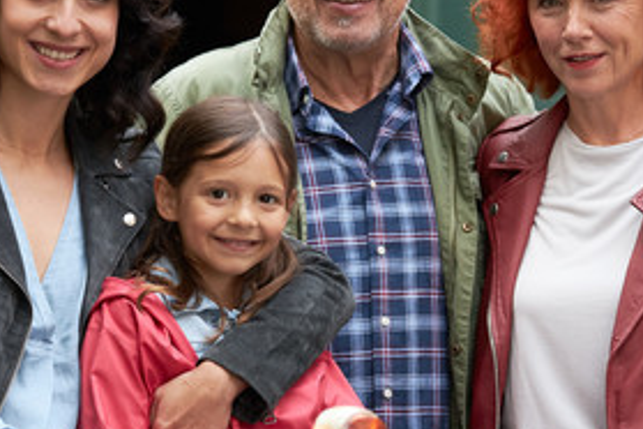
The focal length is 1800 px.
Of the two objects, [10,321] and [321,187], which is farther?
[321,187]

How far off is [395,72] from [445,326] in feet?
1.52

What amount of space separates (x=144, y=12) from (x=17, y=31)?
0.71 ft

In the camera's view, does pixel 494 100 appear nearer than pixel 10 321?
No

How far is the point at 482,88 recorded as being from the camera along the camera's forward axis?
312cm

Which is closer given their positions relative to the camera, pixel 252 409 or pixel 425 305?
pixel 252 409

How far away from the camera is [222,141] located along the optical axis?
2.51 m

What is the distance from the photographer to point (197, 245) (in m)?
2.53

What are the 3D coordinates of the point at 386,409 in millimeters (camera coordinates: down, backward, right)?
(314, -2898, 104)

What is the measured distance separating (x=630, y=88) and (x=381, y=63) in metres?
0.47

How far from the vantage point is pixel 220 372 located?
2.40 m

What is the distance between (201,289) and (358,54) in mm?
642

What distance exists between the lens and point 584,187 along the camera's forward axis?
2.81 m

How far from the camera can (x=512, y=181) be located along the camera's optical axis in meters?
2.88

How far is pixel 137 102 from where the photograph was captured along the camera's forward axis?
268cm

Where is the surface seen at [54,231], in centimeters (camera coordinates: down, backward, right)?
(2, -250, -37)

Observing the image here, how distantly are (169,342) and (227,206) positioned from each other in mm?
213

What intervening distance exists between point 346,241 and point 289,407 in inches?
19.6

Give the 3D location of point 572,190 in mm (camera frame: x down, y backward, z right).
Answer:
(-38, -2816, 392)

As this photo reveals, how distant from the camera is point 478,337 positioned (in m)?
2.86

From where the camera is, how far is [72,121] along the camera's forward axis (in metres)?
2.65
